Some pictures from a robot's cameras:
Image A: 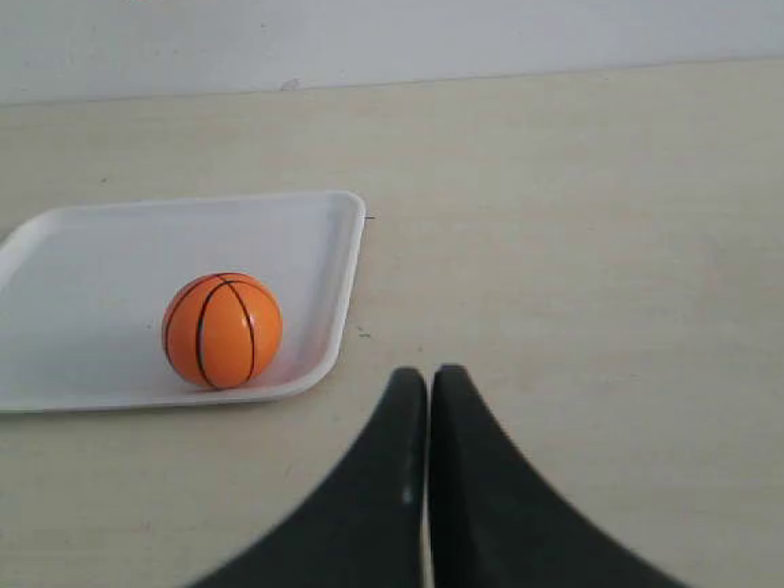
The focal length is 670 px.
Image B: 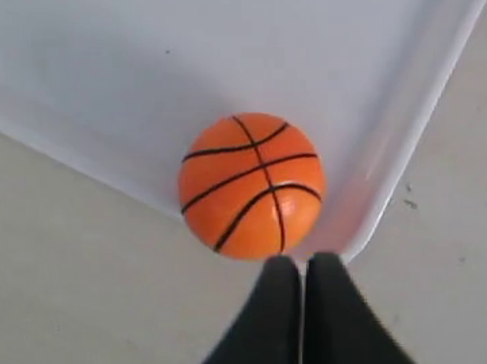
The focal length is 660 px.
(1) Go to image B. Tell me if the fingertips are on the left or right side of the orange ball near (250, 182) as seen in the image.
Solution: right
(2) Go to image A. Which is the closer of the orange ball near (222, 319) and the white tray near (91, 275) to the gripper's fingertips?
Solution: the orange ball
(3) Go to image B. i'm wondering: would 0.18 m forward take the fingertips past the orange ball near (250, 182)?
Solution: yes
